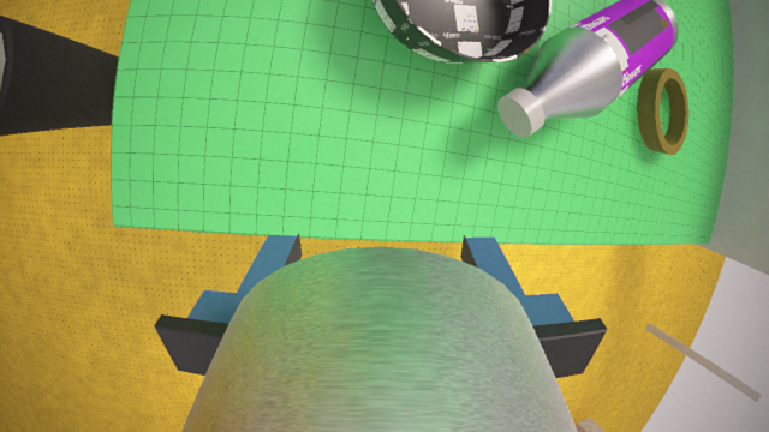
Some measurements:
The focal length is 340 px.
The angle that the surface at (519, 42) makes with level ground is 84 degrees.
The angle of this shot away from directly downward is 23 degrees.
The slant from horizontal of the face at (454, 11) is 0 degrees.
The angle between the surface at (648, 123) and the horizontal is 90 degrees.
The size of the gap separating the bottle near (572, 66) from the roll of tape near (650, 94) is 0.028 m.
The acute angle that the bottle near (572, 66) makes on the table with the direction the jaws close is 33 degrees.
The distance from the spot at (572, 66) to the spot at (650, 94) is 0.175 m.
